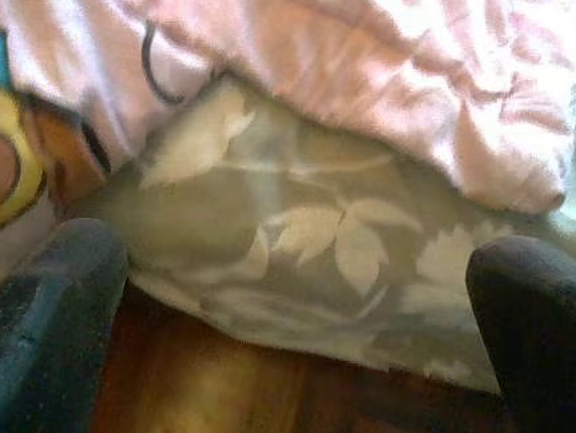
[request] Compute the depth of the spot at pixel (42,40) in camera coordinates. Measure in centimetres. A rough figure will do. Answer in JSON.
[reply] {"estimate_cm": 25}
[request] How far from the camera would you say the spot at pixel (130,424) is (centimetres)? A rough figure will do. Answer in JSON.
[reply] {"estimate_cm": 66}
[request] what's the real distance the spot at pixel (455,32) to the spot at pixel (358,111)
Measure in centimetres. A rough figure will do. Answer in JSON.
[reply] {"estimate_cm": 6}
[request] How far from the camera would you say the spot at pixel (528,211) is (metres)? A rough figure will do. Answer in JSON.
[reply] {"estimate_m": 0.27}
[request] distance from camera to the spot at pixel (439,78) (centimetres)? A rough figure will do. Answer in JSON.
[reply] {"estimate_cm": 27}
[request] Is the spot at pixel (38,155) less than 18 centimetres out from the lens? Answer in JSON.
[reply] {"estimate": false}
